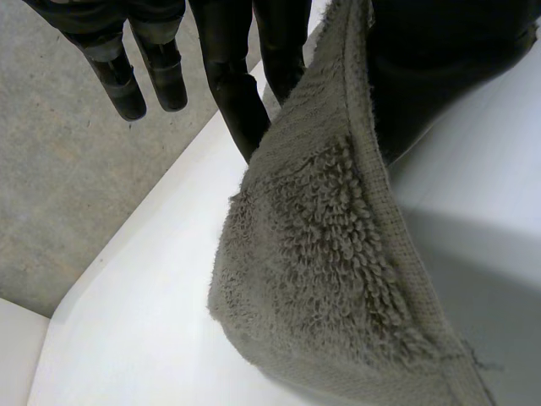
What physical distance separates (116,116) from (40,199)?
0.617 feet

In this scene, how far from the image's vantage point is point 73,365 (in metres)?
0.369

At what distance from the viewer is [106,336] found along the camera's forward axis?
35.8 cm

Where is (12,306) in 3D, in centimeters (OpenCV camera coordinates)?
(-43.1, 16.8, 54.7)

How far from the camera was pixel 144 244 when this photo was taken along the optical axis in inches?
17.81

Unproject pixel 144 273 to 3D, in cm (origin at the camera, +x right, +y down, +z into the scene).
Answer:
(-14.9, 8.0, 39.0)

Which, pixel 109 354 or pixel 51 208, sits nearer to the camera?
pixel 109 354

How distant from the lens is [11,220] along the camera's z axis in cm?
54.3

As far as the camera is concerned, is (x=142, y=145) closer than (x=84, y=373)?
No

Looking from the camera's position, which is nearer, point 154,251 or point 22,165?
point 154,251

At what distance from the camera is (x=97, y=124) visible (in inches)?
22.34

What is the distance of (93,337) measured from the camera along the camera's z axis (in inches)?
15.00

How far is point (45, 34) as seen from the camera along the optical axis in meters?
0.510

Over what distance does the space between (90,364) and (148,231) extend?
18.9cm

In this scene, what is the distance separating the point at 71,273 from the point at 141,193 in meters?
0.191

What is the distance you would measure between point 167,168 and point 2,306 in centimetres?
34.7

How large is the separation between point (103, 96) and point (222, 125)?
8.30 inches

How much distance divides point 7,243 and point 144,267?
0.319 metres

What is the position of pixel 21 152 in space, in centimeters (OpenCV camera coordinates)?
(-40.2, -8.6, 52.9)

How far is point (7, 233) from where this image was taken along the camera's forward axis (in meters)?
0.544

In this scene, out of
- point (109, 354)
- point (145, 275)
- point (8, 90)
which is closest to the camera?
point (109, 354)

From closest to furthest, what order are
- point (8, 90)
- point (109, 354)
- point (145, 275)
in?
1. point (109, 354)
2. point (145, 275)
3. point (8, 90)

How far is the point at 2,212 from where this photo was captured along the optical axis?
0.536 meters
